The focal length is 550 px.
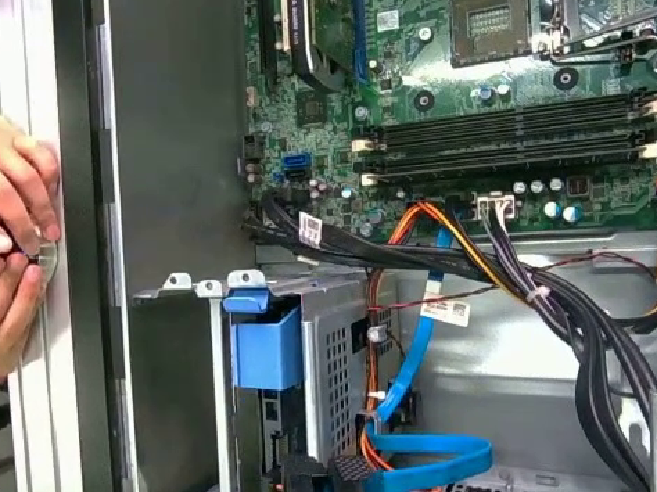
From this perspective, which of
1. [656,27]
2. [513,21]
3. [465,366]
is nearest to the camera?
[656,27]

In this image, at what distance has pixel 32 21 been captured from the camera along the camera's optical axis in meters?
0.482

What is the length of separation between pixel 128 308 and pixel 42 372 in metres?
0.326

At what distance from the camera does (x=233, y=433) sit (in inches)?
8.99

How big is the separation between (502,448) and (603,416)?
0.462ft

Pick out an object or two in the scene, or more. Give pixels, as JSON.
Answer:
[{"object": "blue cable", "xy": [435, 476]}]

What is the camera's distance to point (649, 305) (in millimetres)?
303

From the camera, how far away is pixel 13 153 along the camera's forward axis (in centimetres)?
44.2

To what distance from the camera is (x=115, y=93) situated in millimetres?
232

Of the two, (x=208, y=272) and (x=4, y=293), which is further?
(x=4, y=293)

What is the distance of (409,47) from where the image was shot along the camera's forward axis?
0.337 meters

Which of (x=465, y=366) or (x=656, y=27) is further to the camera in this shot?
(x=465, y=366)

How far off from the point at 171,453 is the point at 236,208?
156mm

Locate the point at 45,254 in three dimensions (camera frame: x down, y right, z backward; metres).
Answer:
(0.007, -0.252, -0.471)

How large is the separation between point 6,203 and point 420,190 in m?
0.324

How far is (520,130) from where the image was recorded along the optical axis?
1.007ft

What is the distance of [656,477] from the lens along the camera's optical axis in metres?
0.163

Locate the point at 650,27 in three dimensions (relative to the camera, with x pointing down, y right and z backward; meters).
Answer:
(-0.108, 0.159, -0.287)
